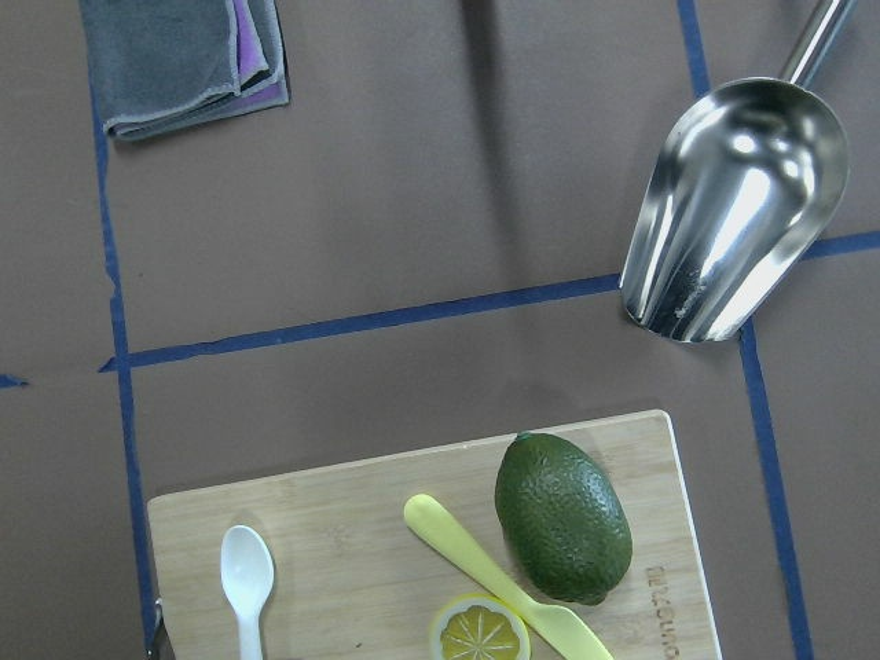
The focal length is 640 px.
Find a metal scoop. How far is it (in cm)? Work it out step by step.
Pixel: (747, 184)
Edges: (687, 112), (823, 228)
Size in the image = √((823 - 687)² + (228 - 112)²) = 179 px
True size ≈ 9.7 cm
Depth = focal length × true size / size in the image = 640 × 9.7 / 179 = 34.7 cm
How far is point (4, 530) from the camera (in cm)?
44.0
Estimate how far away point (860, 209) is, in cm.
37.5
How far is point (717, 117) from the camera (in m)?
0.35
